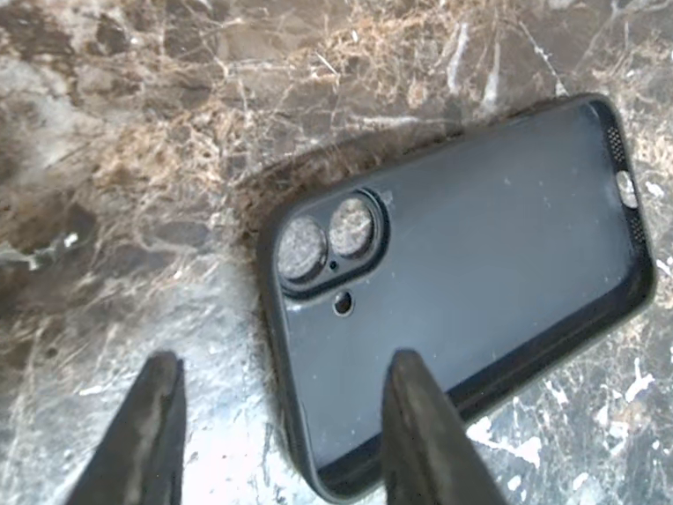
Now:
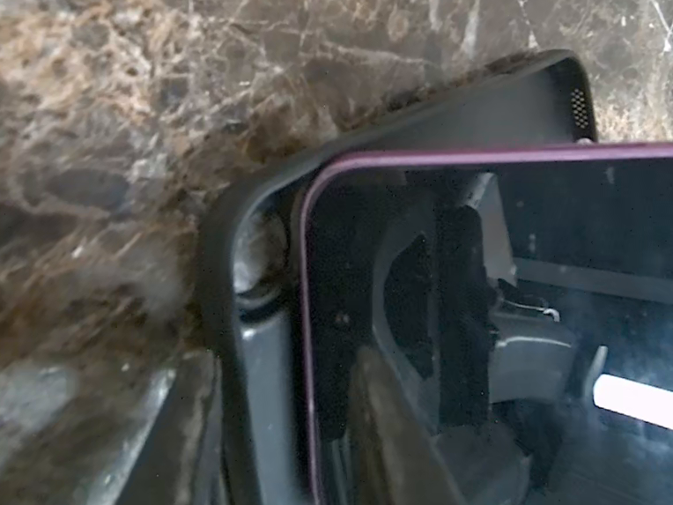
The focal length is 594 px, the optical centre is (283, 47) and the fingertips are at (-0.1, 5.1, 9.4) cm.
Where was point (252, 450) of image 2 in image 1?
[296, 396]
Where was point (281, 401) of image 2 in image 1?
[321, 358]
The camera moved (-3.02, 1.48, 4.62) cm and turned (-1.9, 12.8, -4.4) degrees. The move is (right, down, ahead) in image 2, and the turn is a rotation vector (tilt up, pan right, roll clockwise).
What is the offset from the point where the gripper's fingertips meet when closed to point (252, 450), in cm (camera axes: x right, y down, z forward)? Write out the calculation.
Same point in image 1: (296, 396)
Lens distortion: small
With the camera's turn undone = (296, 396) rotated by (1.9, -12.8, 4.4) degrees = (136, 373)
Disparity in x = 136 - 252 = -116 px
Pixels from centre = 136 - 283 = -147 px
Depth = (focal length * move right - pixels from centre * move ahead) / disparity = (594 * (-3.02) - (-147) * 4.62) / (-116) = (-1793.88 - (-679.14)) / (-116) = -1114.74 / (-116) = 9.6 cm
Right of the camera ~ -0.5 cm
Down from the camera ~ 6.1 cm
From the fingertips = (right, down, depth) - fingertips = (-0.5, 6.1, 9.6) - (-0.1, 5.1, 9.4) = (-0.4, 1.0, 0.2) cm
Between the fingers? yes
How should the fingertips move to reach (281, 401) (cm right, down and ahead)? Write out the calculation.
Same point in image 1: (321, 358)
Lens distortion: small
With the camera's turn undone = (321, 358) rotated by (1.9, -12.8, 4.4) degrees = (165, 335)
Disparity in x = 165 - 281 = -116 px
Pixels from centre = 165 - 283 = -118 px
Depth = (focal length * move right - pixels from centre * move ahead) / disparity = (594 * (-3.02) - (-118) * 4.62) / (-116) = (-1793.88 - (-545.16)) / (-116) = -1248.72 / (-116) = 10.8 cm
Right of the camera ~ 0.0 cm
Down from the camera ~ 6.1 cm
From the fingertips = (right, down, depth) - fingertips = (0.0, 6.1, 10.8) - (-0.1, 5.1, 9.4) = (0.1, 1.0, 1.4) cm
Between the fingers? maybe
